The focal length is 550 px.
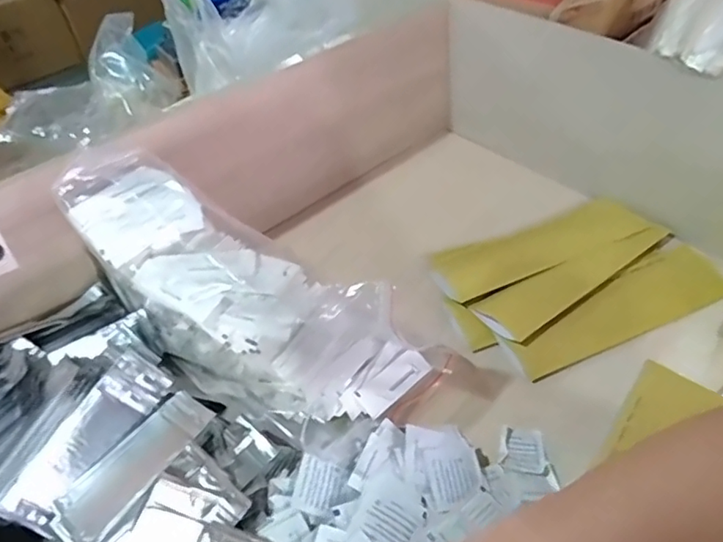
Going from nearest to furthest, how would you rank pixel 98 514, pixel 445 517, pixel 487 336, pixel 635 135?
pixel 98 514, pixel 445 517, pixel 487 336, pixel 635 135

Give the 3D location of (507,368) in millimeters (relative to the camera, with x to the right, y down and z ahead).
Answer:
(151, 102, 576)

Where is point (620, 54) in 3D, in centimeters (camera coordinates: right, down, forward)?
(29.6, -24.8, 63.3)

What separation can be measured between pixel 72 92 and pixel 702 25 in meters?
0.946

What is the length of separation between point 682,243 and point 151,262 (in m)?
0.611

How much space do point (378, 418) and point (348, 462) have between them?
0.059m

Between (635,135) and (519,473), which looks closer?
(519,473)

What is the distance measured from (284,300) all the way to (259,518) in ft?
0.554

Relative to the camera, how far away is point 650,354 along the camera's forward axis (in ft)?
1.855

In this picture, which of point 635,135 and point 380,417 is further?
point 635,135

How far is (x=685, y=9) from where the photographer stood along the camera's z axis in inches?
22.79

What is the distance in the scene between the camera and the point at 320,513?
434 mm

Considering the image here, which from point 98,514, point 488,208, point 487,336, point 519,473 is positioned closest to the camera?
point 98,514

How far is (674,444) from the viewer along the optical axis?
12.15 inches

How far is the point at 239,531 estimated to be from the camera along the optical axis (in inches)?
15.94

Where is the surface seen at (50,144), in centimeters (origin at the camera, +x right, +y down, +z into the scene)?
(-48.5, -19.7, 86.4)

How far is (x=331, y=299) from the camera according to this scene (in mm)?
491

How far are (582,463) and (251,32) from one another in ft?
2.253

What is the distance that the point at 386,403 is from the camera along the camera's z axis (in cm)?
52.2

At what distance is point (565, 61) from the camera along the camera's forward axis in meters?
0.681

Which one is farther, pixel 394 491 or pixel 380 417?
pixel 380 417

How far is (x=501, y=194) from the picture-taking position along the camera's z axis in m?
0.845

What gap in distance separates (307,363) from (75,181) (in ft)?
0.866
